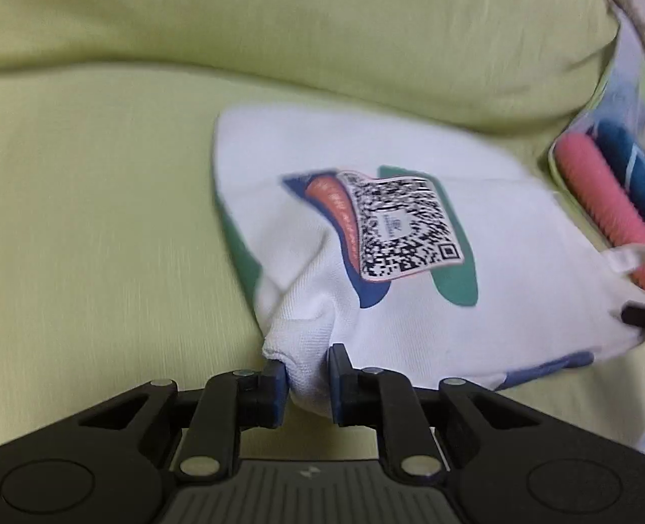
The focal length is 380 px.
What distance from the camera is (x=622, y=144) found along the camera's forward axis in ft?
1.685

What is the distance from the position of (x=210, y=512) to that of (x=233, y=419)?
0.030m

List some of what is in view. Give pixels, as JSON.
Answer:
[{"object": "shopping bag", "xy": [413, 263]}]

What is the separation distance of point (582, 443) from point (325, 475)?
5.3 centimetres

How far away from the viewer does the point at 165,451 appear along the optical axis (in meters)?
0.074

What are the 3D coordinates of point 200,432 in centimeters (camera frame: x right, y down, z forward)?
(-2.6, 3.6, 7.1)

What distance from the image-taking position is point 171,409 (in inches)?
3.32

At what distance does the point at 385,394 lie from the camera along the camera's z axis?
0.297 ft

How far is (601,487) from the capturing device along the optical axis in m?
0.044

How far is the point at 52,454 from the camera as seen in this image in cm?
5.2

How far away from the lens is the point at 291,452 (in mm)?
137

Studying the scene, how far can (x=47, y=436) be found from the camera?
2.24 inches

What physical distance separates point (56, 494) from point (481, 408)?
0.316 ft

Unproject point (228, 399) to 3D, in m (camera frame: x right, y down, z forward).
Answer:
(-0.023, 0.034, 0.086)
